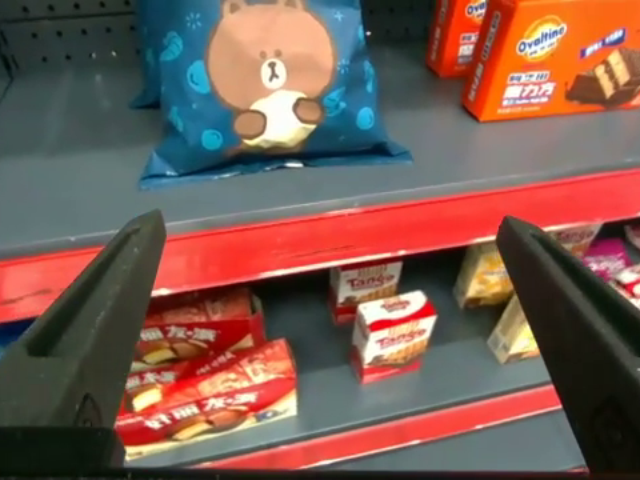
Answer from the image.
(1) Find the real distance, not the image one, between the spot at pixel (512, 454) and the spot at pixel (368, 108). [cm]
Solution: My estimate is 61.3 cm.
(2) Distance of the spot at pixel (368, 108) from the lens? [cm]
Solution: It's roughly 33.0 cm from the lens.
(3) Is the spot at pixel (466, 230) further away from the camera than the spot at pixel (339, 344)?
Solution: No.
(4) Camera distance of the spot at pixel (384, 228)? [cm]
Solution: The depth is 33.4 cm.
